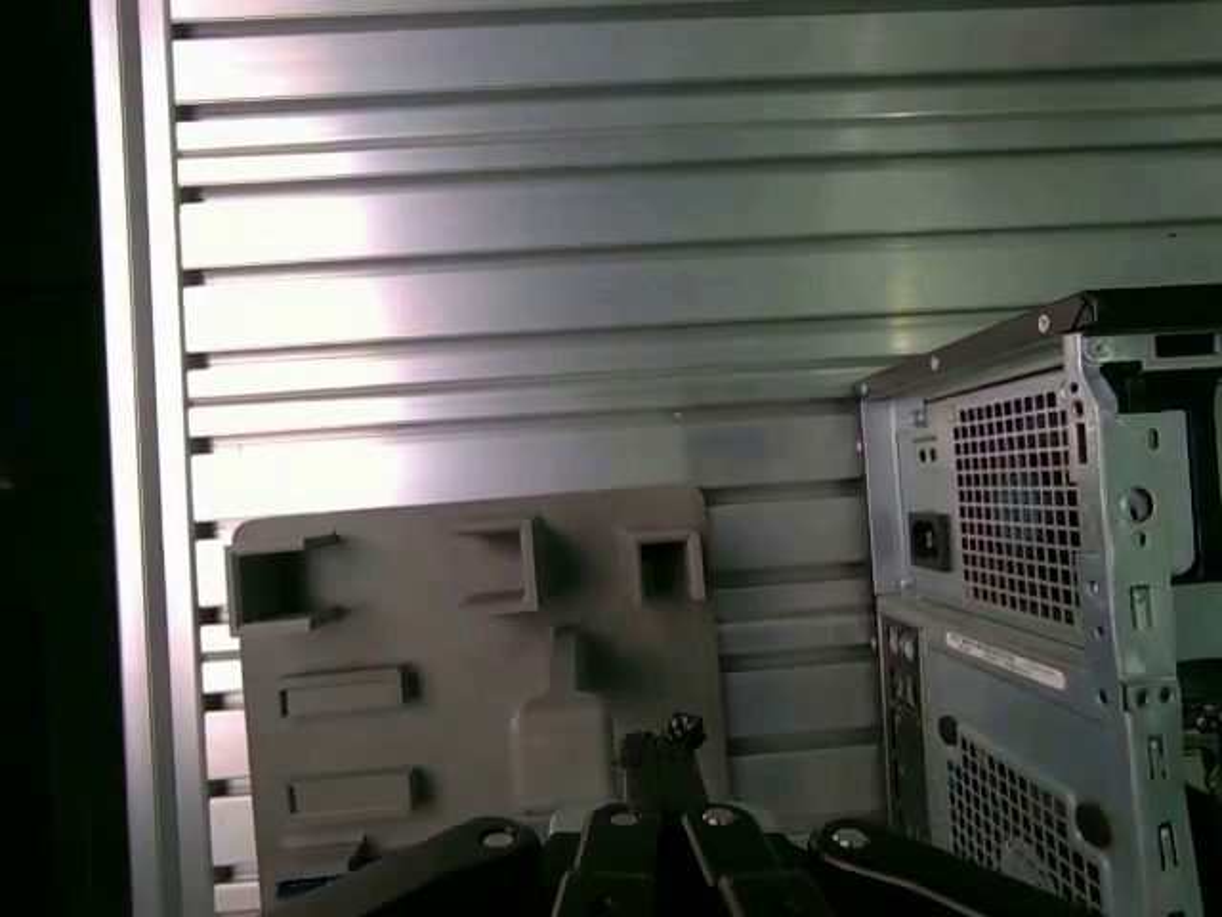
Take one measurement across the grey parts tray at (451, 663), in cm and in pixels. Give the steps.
Physical span ≈ 21.6 cm
Opposite edges: (246, 710), (717, 665)
Apparent span = √((717 - 246)² + (710 - 665)²) = 473 px
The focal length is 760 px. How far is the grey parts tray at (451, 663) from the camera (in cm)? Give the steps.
Depth = focal length × physical span / apparent span = 760 × 21.6 / 473 = 34.7 cm
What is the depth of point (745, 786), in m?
0.356
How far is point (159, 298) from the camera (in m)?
0.352
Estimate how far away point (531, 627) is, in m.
0.347
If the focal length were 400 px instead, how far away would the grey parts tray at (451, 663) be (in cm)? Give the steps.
Depth = focal length × physical span / apparent span = 400 × 21.6 / 473 = 18.3 cm
